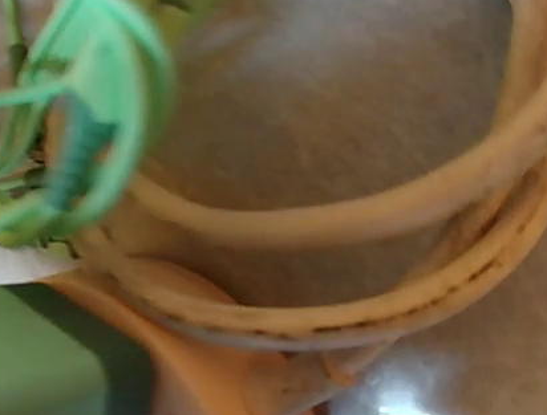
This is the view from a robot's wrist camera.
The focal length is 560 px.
The surface at (23, 165) is how far from the camera? 13.9 cm
Compare the depth of the surface at (527, 49) and the surface at (442, 394). Which is farther? the surface at (442, 394)
Need to know the nearer one: the surface at (195, 350) or the surface at (49, 378). the surface at (49, 378)
